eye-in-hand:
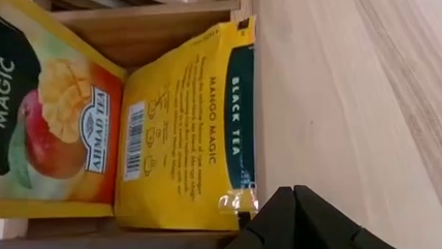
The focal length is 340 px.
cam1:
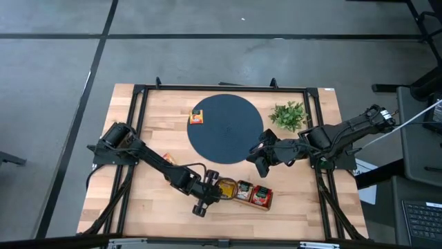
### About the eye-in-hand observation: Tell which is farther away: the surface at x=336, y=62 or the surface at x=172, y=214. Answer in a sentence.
The more distant is the surface at x=336, y=62.

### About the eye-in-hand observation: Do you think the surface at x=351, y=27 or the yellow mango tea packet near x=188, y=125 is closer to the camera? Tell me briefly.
Closer: the yellow mango tea packet near x=188, y=125

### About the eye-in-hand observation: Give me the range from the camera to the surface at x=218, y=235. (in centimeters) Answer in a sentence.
It's about 9.4 centimetres away.

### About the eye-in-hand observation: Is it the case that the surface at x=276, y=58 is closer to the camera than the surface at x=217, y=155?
nope

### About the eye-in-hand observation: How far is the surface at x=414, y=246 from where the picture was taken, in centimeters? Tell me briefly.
Roughly 12.8 centimetres from the viewpoint.

